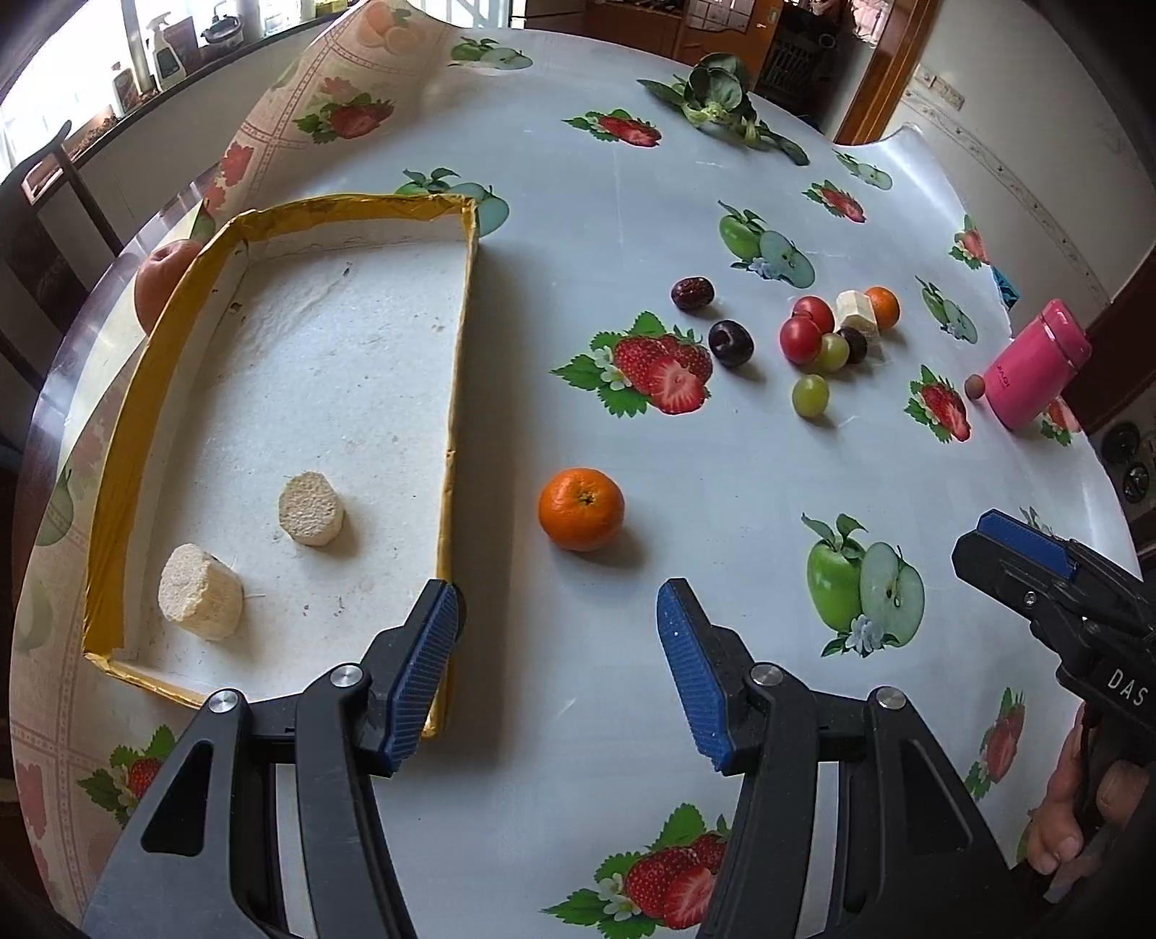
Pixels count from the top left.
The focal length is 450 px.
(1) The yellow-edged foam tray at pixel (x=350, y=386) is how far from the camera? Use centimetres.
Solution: 21.9 cm
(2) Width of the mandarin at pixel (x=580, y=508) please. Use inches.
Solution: 1.4 in
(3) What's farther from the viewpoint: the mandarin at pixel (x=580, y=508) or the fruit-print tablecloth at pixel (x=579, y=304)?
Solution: the fruit-print tablecloth
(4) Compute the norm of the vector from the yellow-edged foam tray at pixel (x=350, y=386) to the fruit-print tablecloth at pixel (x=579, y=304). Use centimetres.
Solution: 14.3 cm
